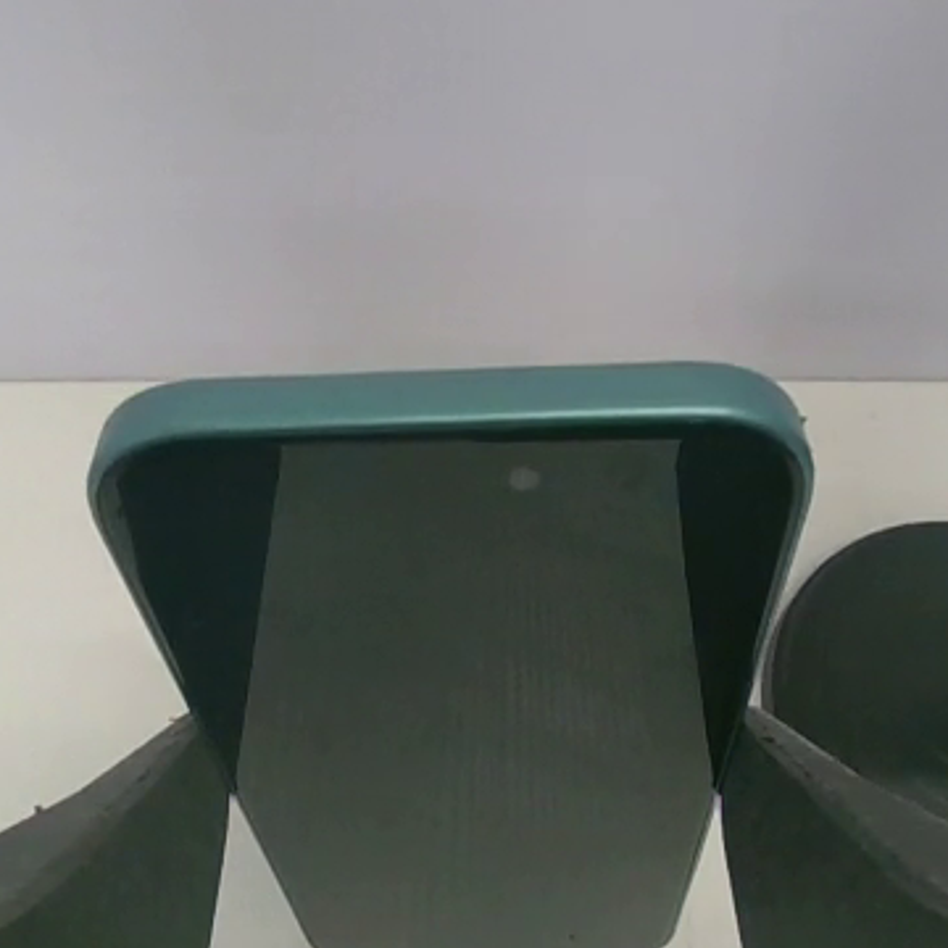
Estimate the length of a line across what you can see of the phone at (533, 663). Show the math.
Real span ≈ 6.5 cm
Endpoints: (175, 675), (757, 657)
Apparent span = sqrt((757 - 175)^2 + (675 - 657)^2) = 582 px
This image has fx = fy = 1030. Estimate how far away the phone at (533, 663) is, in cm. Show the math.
Distance = focal length * real span / apparent span = 1030 * 6.5 / 582 = 11.5 cm
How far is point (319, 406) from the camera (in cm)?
8.7
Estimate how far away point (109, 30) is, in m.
0.227
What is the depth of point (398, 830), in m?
0.150
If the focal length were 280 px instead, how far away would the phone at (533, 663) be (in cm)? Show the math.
Distance = focal length * real span / apparent span = 280 * 6.5 / 582 = 3.1 cm
